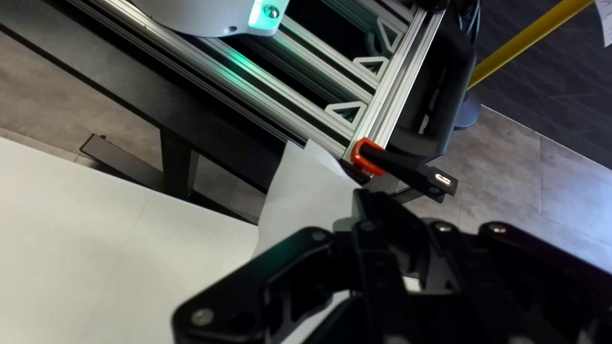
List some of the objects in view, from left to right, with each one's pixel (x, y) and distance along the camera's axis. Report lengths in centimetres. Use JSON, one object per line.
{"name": "white paper sheet", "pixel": [309, 187], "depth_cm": 18.1}
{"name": "orange and black clamp", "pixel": [431, 182], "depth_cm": 32.7}

